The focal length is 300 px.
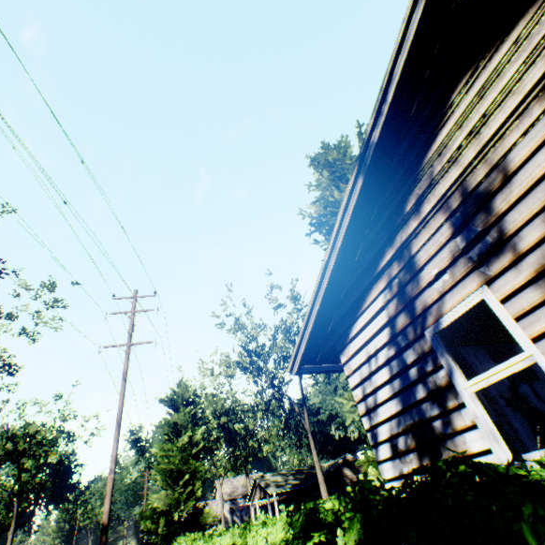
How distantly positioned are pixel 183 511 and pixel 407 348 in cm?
3102

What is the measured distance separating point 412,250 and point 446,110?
6.16 feet

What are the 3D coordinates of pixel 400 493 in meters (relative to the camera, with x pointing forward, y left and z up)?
(1.81, -0.75, -1.29)

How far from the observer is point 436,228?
4006 mm

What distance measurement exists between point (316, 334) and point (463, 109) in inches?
178

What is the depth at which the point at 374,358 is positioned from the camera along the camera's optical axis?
5053mm

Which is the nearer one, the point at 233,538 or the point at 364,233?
the point at 364,233

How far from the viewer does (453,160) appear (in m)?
3.81

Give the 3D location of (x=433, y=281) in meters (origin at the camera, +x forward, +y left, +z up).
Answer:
(4.03, -2.13, -0.11)

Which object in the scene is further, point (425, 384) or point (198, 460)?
point (198, 460)

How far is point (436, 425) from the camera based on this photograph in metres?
3.90

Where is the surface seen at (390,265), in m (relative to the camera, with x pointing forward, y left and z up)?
(4.79, -1.87, 0.12)

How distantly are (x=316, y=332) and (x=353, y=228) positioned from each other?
2383mm

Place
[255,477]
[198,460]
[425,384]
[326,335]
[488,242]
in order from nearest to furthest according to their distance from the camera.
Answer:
[488,242], [425,384], [326,335], [198,460], [255,477]

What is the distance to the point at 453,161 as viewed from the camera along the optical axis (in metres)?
3.81

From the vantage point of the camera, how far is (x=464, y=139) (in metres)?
3.68

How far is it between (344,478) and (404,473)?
39.8m

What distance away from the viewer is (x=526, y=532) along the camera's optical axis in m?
1.07

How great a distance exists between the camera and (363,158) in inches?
184

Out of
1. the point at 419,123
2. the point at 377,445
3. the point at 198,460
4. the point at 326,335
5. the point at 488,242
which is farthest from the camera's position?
the point at 198,460

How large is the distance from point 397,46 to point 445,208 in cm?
227

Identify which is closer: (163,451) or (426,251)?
(426,251)

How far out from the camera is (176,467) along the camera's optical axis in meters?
28.5
